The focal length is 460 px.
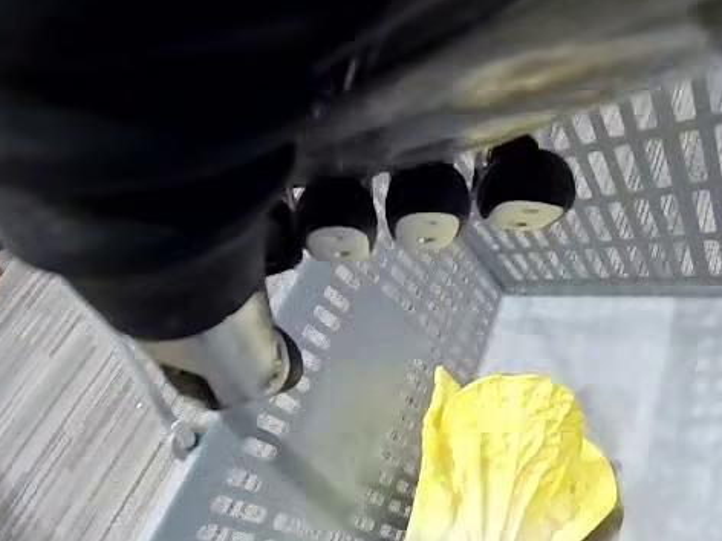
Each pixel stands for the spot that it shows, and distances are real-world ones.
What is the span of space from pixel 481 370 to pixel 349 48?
327 mm

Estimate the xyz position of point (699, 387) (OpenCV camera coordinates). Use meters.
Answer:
(0.199, 0.069, 0.278)

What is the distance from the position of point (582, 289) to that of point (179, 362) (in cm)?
32.8

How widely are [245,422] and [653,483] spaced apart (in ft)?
0.76

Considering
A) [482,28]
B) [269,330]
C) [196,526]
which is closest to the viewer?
[482,28]

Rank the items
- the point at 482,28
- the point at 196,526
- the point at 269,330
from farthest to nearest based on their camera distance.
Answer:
the point at 196,526
the point at 269,330
the point at 482,28

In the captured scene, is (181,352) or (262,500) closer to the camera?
(181,352)

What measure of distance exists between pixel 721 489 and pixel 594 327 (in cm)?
11.6

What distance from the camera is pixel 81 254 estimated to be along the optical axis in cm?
6.0

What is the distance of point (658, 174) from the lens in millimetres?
247

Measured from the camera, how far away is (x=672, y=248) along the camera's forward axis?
29.0cm

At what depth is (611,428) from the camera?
29.1 centimetres

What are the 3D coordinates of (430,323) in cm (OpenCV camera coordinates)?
(4.8, 3.7, 32.2)

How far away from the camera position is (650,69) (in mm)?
71

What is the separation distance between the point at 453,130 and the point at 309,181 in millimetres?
41

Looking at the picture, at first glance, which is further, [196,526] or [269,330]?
[196,526]

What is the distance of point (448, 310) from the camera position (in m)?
0.34

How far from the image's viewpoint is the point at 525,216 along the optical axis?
0.380ft

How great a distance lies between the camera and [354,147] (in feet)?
0.31

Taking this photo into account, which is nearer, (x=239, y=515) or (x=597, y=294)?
(x=239, y=515)

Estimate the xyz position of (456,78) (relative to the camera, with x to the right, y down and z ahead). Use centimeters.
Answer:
(1.5, -3.0, 7.4)

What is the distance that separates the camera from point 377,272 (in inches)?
11.21

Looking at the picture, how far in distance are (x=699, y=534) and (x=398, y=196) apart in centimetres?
26.2
